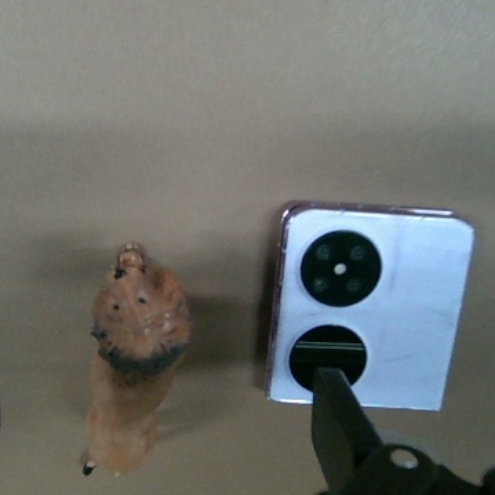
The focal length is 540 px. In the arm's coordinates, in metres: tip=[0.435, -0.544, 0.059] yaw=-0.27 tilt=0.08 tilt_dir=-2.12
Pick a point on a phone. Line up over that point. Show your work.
Phone: at (371, 276)
Spot straight below the gripper: (162, 367)
Gap right in the picture ≈ 0.080 m
Gap up in the picture ≈ 0.023 m
Picture right, in the arm's axes = (cos(yaw), sin(yaw)) = (cos(-0.27), sin(-0.27)) = (0.964, -0.267)
Picture up, in the arm's axes = (-sin(yaw), cos(yaw)) = (0.267, 0.964)
Move = gap right · picture right + gap up · picture up = 0.080 · (0.964, -0.267) + 0.023 · (0.267, 0.964) = (0.083, 0.001) m
New position = tip + move = (0.435, -0.544) + (0.083, 0.001) = (0.518, -0.543) m
Distance to move = √(0.083² + 0.001²) = 0.083 m
Lined up before moving (within 0.02 m)? 0.083 ≥ 0.02, so no
